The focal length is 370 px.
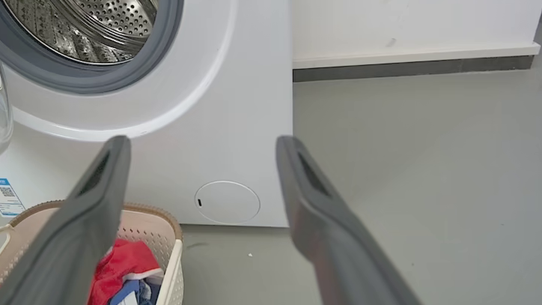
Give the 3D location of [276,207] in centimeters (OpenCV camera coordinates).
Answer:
(0.7, 9.3, 65.8)

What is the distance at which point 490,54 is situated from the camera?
1109 mm

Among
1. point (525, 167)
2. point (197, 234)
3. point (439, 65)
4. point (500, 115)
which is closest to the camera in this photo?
point (197, 234)

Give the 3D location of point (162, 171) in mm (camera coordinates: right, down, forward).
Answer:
(-183, 32, 606)

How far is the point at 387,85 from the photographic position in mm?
1118

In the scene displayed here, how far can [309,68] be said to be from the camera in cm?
114.4

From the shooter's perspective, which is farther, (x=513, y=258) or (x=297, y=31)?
(x=297, y=31)

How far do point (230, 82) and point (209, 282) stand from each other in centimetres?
35.0

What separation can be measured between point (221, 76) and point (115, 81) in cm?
16.7

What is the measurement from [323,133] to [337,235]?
885mm

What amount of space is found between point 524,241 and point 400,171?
234 millimetres

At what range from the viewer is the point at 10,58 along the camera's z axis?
0.489 m

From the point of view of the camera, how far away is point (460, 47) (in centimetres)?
110.7

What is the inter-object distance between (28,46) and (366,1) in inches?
33.14

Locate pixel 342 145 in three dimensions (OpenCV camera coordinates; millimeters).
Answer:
(162, -18, 919)

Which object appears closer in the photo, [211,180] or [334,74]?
[211,180]

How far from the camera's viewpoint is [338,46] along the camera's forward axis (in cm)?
110.4

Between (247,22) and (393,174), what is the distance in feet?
1.699

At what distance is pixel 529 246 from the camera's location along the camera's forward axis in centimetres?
69.2

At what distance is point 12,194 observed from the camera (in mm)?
660

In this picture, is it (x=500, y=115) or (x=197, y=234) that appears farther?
(x=500, y=115)

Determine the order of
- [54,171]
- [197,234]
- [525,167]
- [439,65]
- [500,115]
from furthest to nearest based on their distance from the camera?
1. [439,65]
2. [500,115]
3. [525,167]
4. [197,234]
5. [54,171]

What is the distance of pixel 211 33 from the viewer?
47.2cm
